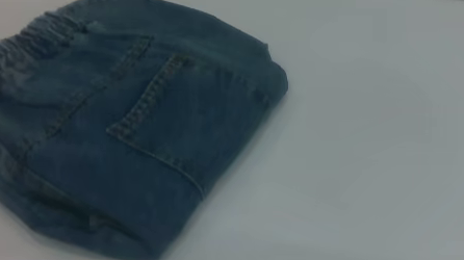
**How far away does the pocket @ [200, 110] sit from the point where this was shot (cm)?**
55.6 cm or so.

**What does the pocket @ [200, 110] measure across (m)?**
0.103 m

